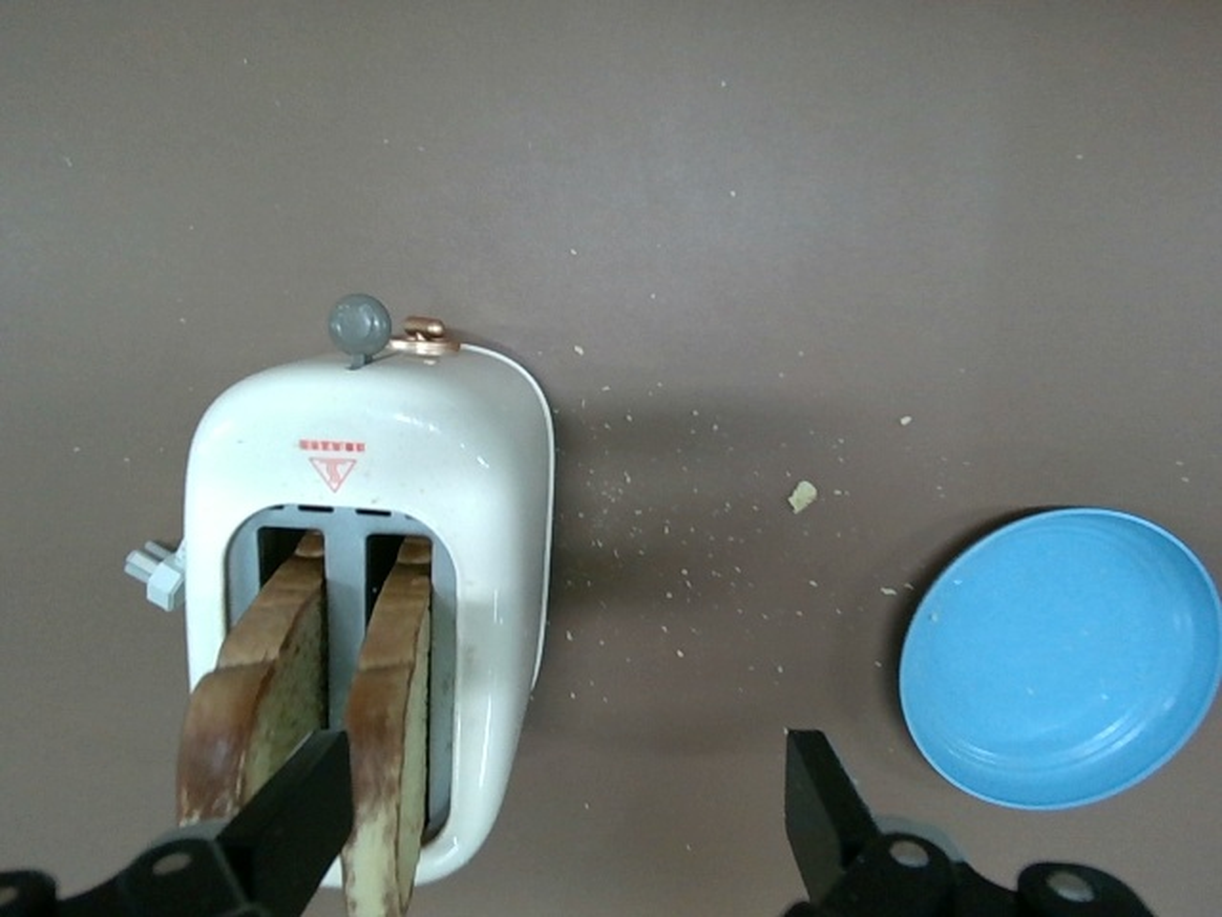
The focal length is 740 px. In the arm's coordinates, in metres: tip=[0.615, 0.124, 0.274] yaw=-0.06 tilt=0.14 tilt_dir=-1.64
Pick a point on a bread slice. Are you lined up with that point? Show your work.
Bread slice: pixel (260, 702)
Going straight down, the gripper lands at: (599, 462)
Gap right in the image ≈ -0.103 m
Gap up in the image ≈ -0.025 m
Image right, in the arm's axes = (cos(yaw), sin(yaw)) = (cos(-0.06), sin(-0.06)) = (0.998, -0.060)
Image up, in the arm's axes = (-sin(yaw), cos(yaw)) = (0.060, 0.998)
Move = gap right × image right + gap up × image up = -0.103 × (0.998, -0.060) + (-0.025) × (0.060, 0.998) = (-0.104, -0.019) m
Target = tip + move = (0.615, 0.124) + (-0.104, -0.019) = (0.511, 0.105) m
Distance to move = √((-0.104)² + (-0.019)²) = 0.106 m
Lined up (within 0.02 m)? 0.106 ≥ 0.02, so no
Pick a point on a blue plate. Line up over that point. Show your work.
Blue plate: pixel (1062, 660)
Going straight down, the gripper lands at: (599, 462)
Gap right in the image ≈ 0.288 m
Gap up in the image ≈ -0.132 m
Image right, in the arm's axes = (cos(yaw), sin(yaw)) = (cos(-0.06), sin(-0.06)) = (0.998, -0.060)
Image up, in the arm's axes = (-sin(yaw), cos(yaw)) = (0.060, 0.998)
Move = gap right × image right + gap up × image up = 0.288 × (0.998, -0.060) + (-0.132) × (0.060, 0.998) = (0.280, -0.149) m
Target = tip + move = (0.615, 0.124) + (0.280, -0.149) = (0.895, -0.025) m
Distance to move = √(0.280² + (-0.149)²) = 0.317 m
Already lined up (within 0.02 m)? 0.317 ≥ 0.02, so no
